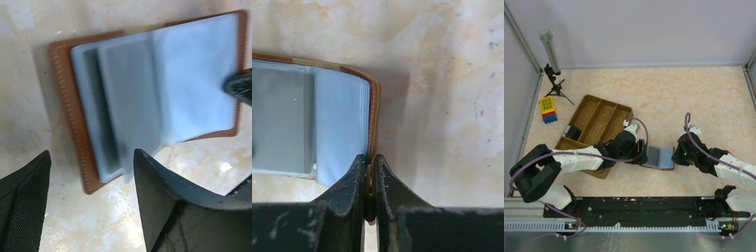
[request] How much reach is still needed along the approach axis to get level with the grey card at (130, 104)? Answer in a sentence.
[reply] The along-axis distance from the fingertips to the grey card at (130, 104) works out to 3.8 cm.
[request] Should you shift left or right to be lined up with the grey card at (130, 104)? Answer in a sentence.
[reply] The lateral correction needed for the grey card at (130, 104) is to the right.
